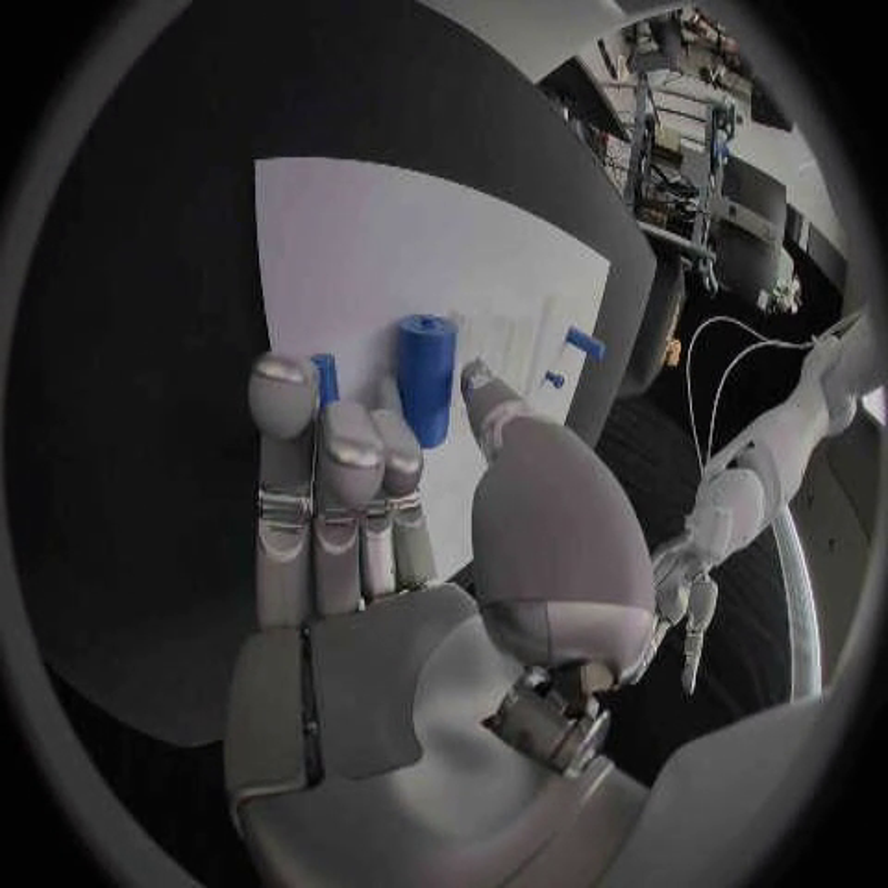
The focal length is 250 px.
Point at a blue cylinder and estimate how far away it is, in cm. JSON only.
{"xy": [426, 343], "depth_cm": 11.8}
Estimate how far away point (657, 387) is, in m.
2.070
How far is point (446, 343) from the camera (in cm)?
12.2
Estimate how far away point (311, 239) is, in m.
0.090
